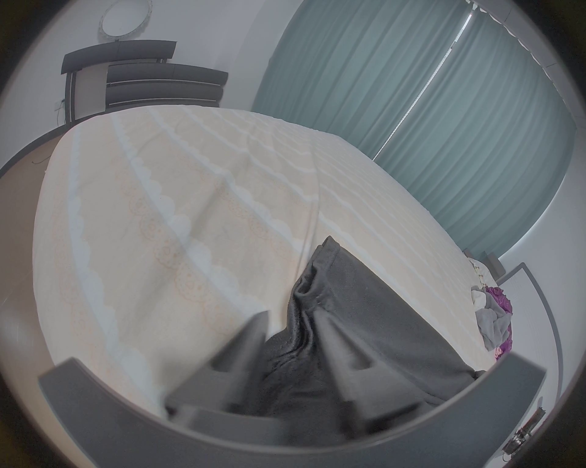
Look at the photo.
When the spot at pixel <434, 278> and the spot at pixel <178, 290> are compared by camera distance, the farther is the spot at pixel <434, 278>.
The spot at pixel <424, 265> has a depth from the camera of 27.2 cm.
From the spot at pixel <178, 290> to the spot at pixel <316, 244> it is 12.9 cm.
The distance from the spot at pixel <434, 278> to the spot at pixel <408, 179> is 131.9 cm.
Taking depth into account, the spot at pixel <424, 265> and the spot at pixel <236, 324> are 36.4 cm apart.
